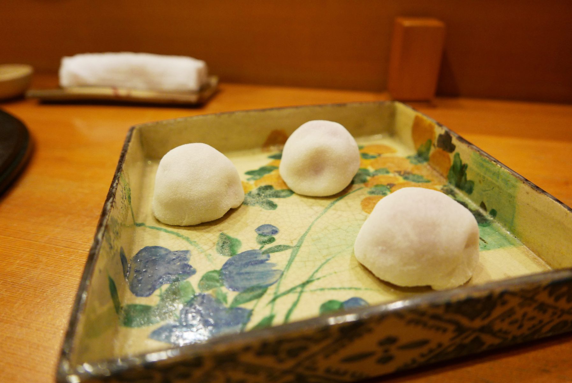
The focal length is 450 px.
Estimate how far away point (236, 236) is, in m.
0.243
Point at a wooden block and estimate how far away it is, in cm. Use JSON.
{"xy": [415, 58], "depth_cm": 39.6}
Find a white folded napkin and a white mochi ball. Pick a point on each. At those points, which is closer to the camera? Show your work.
White folded napkin: at (133, 71), depth ~ 42.0 cm
White mochi ball: at (419, 240), depth ~ 19.9 cm
Compare the depths: 19.9 < 42.0
Answer: white mochi ball
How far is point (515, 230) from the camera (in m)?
0.236
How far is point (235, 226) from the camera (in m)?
0.251
